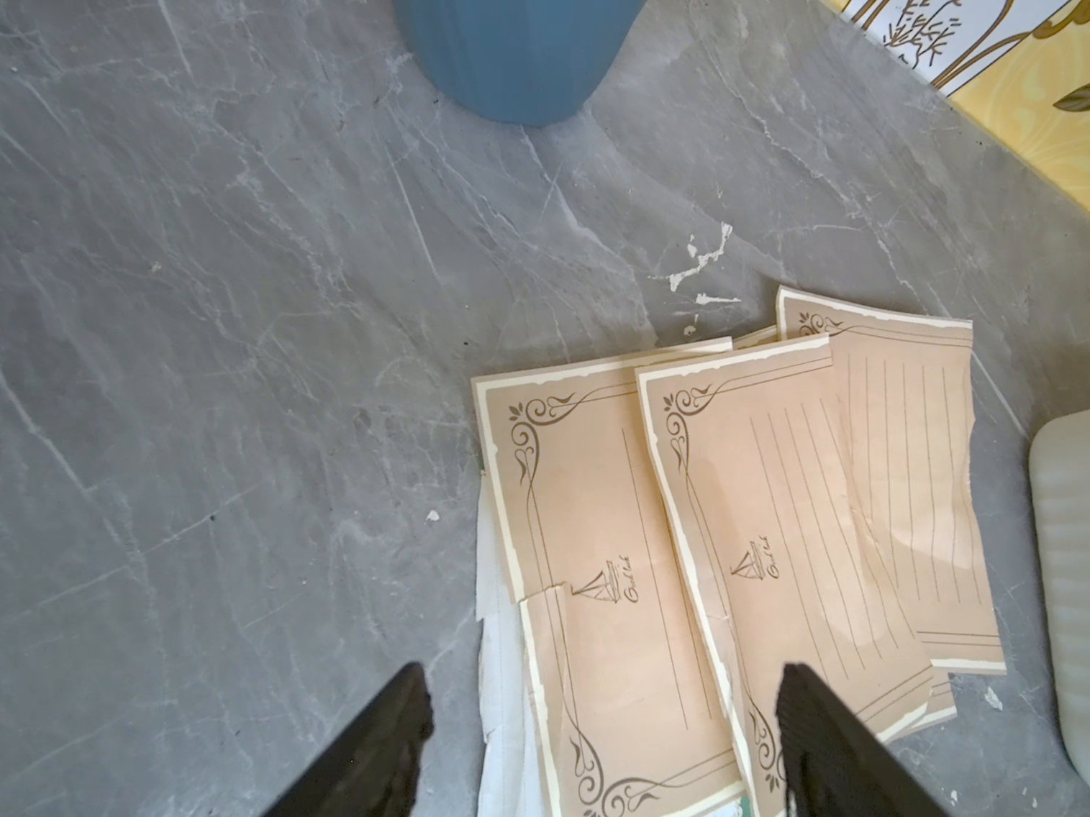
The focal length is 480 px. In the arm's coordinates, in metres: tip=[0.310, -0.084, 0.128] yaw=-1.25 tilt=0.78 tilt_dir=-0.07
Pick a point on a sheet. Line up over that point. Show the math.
Sheet: pixel (793, 595)
Going straight down, the gripper lands at: (504, 614)
Offset right in the image: about 0.132 m
Offset up in the image: about 0.004 m
Image right, in the arm's axes = (cos(yaw), sin(yaw)) = (cos(-1.25), sin(-1.25)) = (0.315, -0.949)
Image up, in the arm's axes = (-sin(yaw), cos(yaw)) = (0.949, 0.315)
Move = offset right * image right + offset up * image up = 0.132 * (0.315, -0.949) + 0.004 * (0.949, 0.315) = (0.045, -0.124) m
Target = tip + move = (0.310, -0.084) + (0.045, -0.124) = (0.355, -0.208) m
Length of the move = sqrt(0.045^2 + (-0.124)^2) = 0.132 m
Lined up before the move (within 0.02 m)? 0.132 >= 0.02, so no
